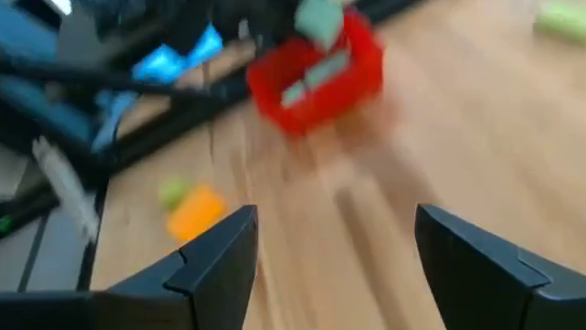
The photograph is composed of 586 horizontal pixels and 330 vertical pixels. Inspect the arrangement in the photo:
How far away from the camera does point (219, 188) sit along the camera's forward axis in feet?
1.434

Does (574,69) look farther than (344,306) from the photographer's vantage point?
Yes

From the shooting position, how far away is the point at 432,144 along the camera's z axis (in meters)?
0.337

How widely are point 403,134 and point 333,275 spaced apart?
0.158 metres

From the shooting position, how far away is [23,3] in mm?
2475

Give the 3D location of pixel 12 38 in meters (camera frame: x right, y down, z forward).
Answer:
(-1.599, -0.722, 2.057)

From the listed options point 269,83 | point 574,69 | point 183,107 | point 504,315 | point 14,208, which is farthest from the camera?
point 14,208

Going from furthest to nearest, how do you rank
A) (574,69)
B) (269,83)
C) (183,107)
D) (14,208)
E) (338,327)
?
(14,208)
(183,107)
(269,83)
(574,69)
(338,327)

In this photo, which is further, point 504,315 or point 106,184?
point 106,184

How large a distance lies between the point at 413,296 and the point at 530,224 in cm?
10.4

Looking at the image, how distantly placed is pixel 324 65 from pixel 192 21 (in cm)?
23.4

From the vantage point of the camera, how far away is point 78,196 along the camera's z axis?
19.63 inches

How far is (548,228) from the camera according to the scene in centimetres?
25.1

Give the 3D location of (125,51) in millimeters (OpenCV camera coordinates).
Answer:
(-350, -238, 748)

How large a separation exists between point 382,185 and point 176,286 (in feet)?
0.966

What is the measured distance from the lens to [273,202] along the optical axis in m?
0.386

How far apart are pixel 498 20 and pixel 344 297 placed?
354mm

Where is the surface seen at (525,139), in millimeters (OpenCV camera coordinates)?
(203, -22, 298)

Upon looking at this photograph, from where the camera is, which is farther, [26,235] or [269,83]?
[26,235]

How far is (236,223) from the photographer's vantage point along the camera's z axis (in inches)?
3.58

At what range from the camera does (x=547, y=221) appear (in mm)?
254

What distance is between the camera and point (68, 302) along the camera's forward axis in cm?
3.7

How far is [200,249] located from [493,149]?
30.5 cm
